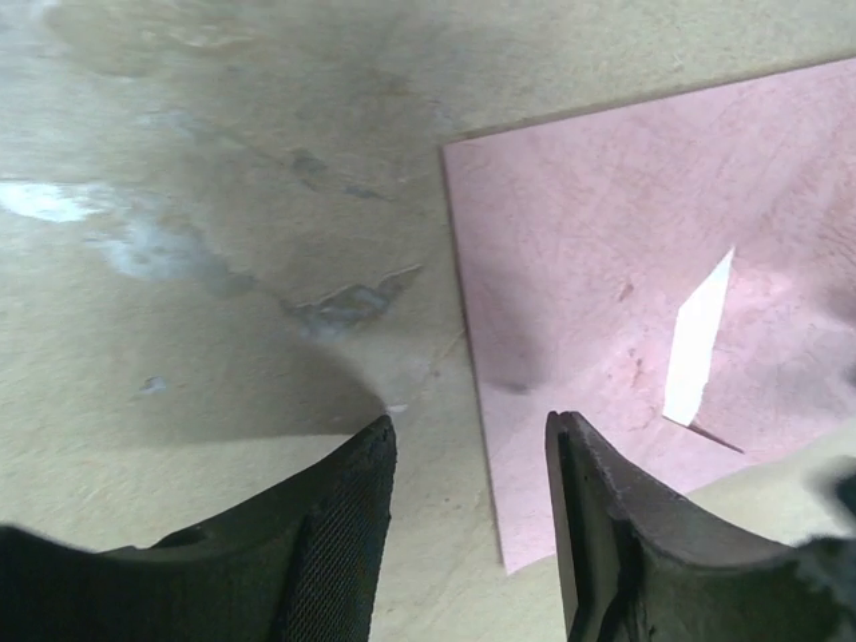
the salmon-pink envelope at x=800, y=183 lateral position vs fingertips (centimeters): 8.8 to the right
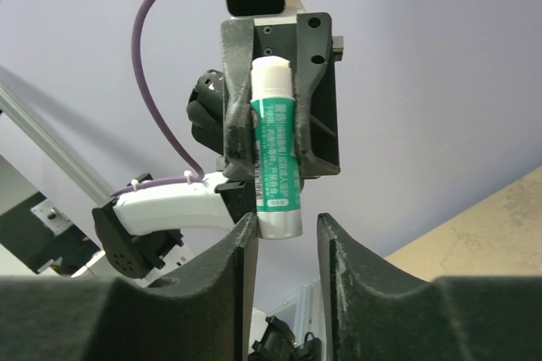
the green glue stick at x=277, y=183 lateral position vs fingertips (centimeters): 0.4 to the left
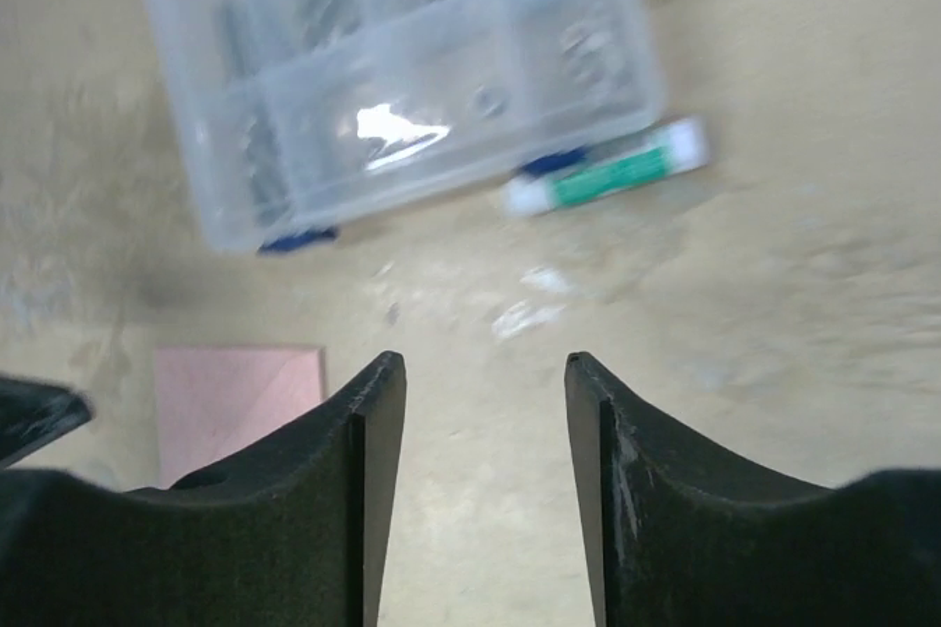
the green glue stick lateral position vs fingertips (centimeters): 6.9 to the right
